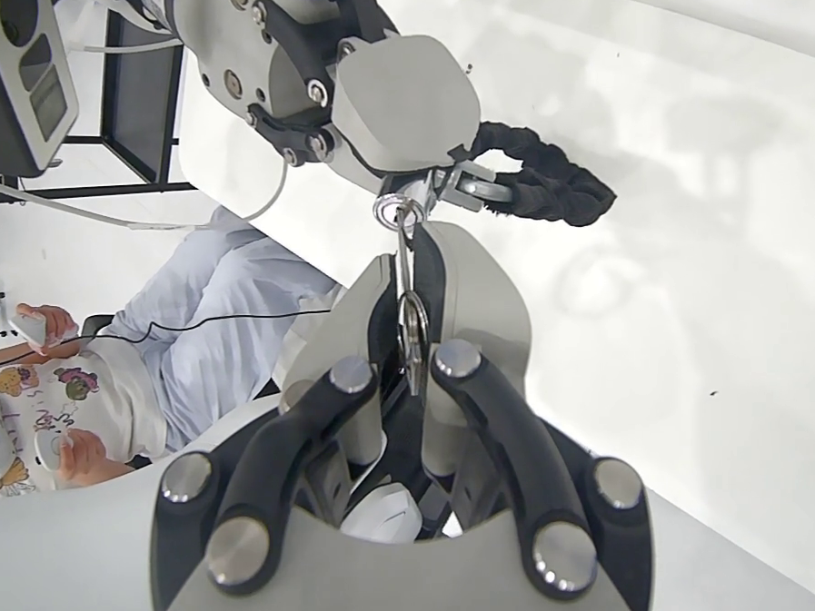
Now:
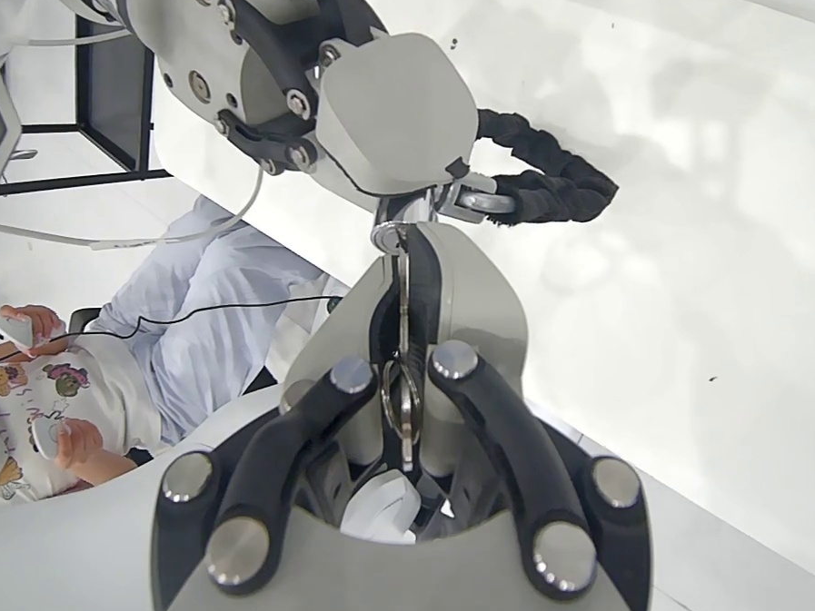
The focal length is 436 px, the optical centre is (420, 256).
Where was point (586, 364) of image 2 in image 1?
[589, 378]
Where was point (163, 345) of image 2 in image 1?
[173, 353]
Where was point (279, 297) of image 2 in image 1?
[289, 309]
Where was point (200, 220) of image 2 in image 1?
[216, 232]
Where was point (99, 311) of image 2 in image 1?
[112, 318]
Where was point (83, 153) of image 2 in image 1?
[104, 165]
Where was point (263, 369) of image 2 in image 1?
[269, 381]
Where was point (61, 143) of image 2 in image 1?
[84, 155]
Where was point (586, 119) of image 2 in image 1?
[592, 141]
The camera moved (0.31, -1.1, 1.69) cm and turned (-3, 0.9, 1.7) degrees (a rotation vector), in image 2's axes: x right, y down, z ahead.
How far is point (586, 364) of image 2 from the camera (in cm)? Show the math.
Same point in image 1: (589, 378)
Lens distortion: small
With the camera's turn undone = (589, 378) rotated by (3, -0.9, -1.7) degrees = (582, 348)
Parallax in y = 348 - 364 = -16 px
Pixels from centre = 348 - 256 = 92 px
Depth = (focal length × move down - pixels from centre × move ahead) / parallax = (436 × (-1.1) - 92 × 1.69) / (-16) = (-479.6 - 155.48) / (-16) = -635.08 / (-16) = 39.7 cm
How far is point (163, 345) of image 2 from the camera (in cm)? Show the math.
Same point in image 1: (173, 353)
Lens distortion: small
With the camera's turn undone = (173, 353) rotated by (3, -0.9, -1.7) degrees = (169, 337)
Parallax in y = 337 - 345 = -8 px, too small to triangulate
Depth ≈ 89.1 cm
